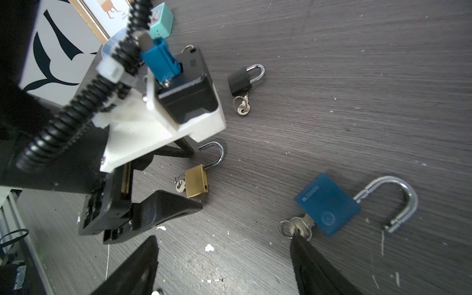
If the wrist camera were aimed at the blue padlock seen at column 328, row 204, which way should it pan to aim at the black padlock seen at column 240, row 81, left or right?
Left.
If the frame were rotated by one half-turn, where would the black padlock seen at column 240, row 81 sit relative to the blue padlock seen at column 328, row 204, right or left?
Right.
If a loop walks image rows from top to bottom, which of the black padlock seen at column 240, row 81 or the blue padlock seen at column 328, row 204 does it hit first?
The black padlock.
